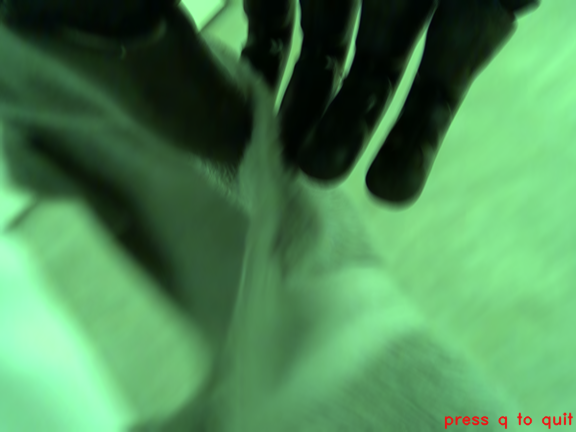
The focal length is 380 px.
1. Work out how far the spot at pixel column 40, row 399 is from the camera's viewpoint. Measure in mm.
about 539 mm
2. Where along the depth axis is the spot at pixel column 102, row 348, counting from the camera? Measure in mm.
about 694 mm
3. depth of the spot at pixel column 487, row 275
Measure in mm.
about 564 mm
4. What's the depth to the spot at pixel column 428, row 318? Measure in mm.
about 565 mm
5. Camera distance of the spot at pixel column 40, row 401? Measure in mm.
about 536 mm
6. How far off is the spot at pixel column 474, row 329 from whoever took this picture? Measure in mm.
about 546 mm
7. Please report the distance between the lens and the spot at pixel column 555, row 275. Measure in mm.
about 542 mm
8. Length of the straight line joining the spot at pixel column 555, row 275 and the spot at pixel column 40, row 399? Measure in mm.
about 759 mm
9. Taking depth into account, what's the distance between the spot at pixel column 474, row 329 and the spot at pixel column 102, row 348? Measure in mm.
about 635 mm
